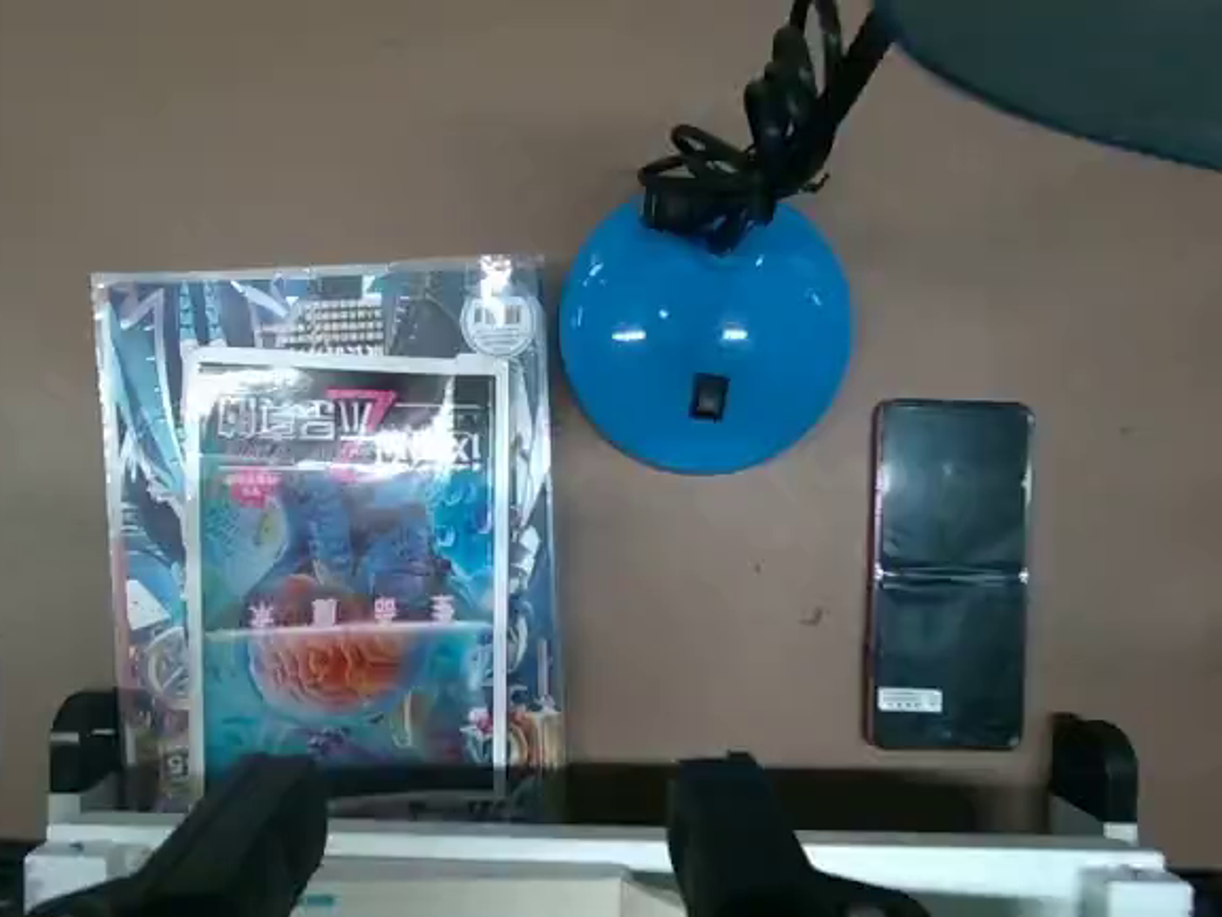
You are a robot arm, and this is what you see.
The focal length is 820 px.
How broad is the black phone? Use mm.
74 millimeters.
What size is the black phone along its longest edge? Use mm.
166 millimeters.
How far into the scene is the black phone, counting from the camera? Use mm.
391 millimeters.
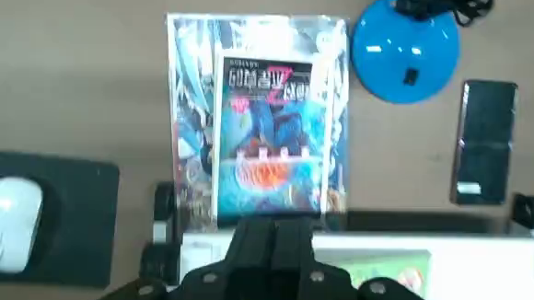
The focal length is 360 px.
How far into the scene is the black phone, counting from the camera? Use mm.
466 millimeters.
